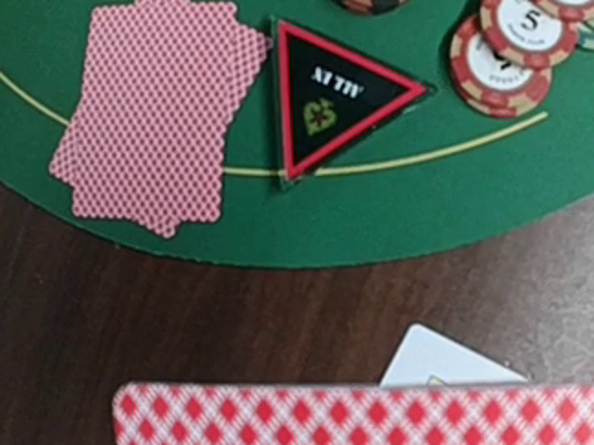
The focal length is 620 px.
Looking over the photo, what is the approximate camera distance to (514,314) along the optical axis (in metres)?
0.23

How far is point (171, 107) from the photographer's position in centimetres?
24.1

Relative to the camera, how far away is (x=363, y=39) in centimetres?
23.4

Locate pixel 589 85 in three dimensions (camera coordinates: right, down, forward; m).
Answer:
(0.115, -0.057, 0.223)

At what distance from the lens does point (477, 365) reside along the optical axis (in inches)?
9.02

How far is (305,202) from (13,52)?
0.488 ft

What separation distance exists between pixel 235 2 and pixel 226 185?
0.07 meters

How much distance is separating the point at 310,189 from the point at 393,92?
0.05 m

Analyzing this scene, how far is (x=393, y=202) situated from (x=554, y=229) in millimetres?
65

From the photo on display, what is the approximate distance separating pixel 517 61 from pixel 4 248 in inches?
8.86

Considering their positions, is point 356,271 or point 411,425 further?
point 356,271

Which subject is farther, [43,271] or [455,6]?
[43,271]

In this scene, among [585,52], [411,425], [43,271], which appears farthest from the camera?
[43,271]

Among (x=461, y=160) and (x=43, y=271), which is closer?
(x=461, y=160)

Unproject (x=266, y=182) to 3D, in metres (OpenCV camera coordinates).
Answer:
(-0.012, -0.015, 0.237)

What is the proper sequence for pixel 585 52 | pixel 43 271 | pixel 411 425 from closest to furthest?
pixel 411 425 < pixel 585 52 < pixel 43 271

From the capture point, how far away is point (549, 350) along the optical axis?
226mm

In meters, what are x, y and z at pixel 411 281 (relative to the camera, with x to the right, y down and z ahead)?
(0.044, 0.022, 0.233)

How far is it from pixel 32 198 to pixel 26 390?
0.274 ft

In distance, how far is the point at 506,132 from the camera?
0.23 m

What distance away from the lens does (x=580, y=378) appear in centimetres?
22.4

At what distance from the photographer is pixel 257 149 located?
0.24 metres

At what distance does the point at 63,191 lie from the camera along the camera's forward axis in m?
0.25
